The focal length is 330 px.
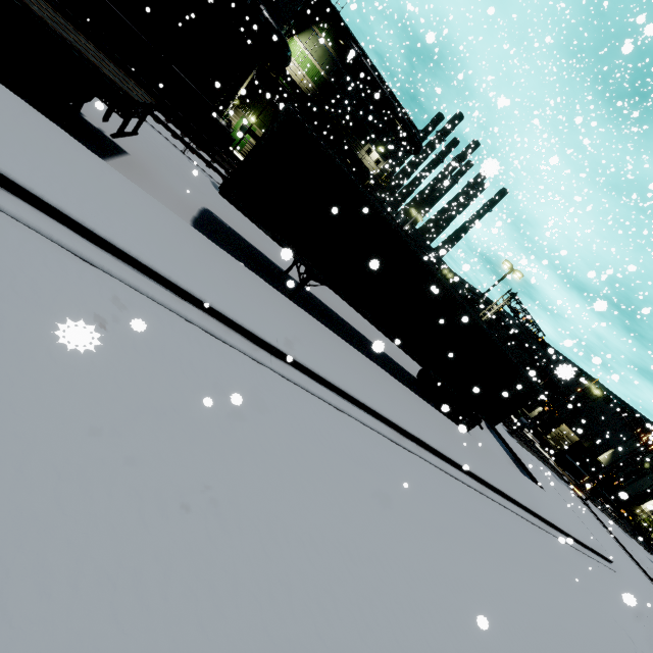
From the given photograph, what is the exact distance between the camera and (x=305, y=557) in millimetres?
3639

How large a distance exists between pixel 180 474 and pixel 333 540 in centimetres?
217

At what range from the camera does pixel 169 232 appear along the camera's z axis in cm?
645

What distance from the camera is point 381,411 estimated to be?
25.8 feet

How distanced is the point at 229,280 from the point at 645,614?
24.4 m

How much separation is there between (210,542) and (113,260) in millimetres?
4011

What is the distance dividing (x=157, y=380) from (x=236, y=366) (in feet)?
4.96

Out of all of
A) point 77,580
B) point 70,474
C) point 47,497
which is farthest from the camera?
point 70,474

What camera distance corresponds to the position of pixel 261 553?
3291mm

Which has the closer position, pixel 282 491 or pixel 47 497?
pixel 47 497

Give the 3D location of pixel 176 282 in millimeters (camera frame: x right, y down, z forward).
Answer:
(-2415, -712, 5238)

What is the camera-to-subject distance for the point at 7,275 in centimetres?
342

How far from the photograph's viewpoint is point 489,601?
5.89 m

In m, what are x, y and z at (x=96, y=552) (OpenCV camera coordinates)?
(-1.66, 1.63, 2.35)

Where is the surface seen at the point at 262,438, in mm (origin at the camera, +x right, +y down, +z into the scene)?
(-883, 1547, 4520)

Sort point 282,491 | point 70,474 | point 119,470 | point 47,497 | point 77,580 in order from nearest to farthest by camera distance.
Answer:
point 77,580 → point 47,497 → point 70,474 → point 119,470 → point 282,491

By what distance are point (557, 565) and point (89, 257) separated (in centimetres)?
1525

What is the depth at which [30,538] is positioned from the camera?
2.16m

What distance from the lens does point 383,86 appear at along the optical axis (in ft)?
109

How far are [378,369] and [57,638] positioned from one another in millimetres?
9239

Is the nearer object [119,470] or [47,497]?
[47,497]

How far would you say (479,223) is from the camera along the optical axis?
9.78m

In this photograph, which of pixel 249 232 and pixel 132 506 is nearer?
pixel 132 506
